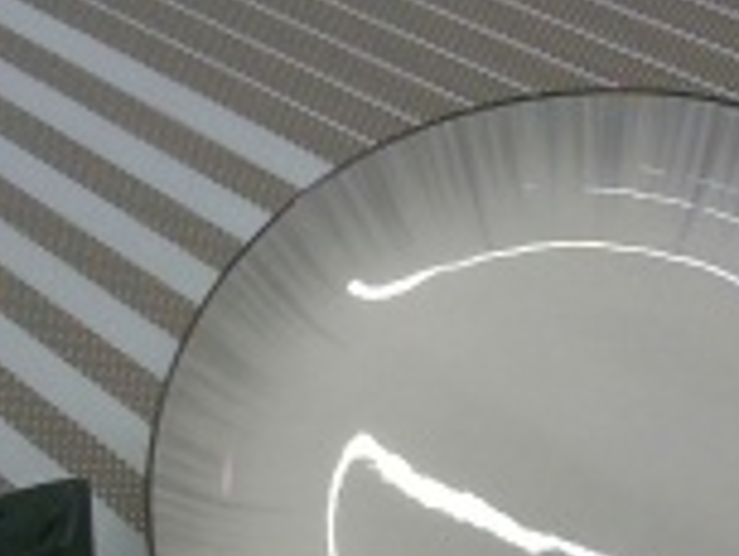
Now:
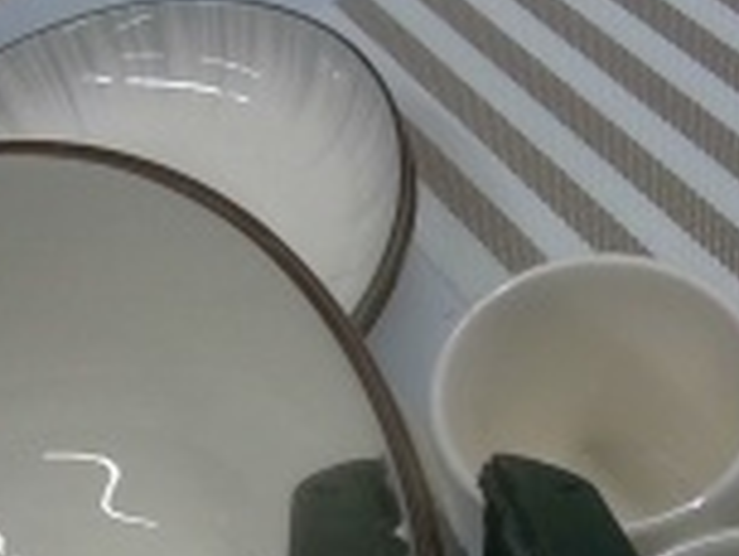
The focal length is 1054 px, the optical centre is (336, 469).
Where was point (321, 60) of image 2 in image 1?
out of view
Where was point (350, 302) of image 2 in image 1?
out of view
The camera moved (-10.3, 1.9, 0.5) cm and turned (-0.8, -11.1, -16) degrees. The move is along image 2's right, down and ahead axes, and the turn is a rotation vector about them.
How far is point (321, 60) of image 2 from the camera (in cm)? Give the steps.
Same point in image 1: out of view, so can't triangulate
Depth by eye ≈ 30.4 cm
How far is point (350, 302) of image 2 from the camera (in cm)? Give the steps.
Same point in image 1: out of view, so can't triangulate
Depth by eye ≈ 26.3 cm
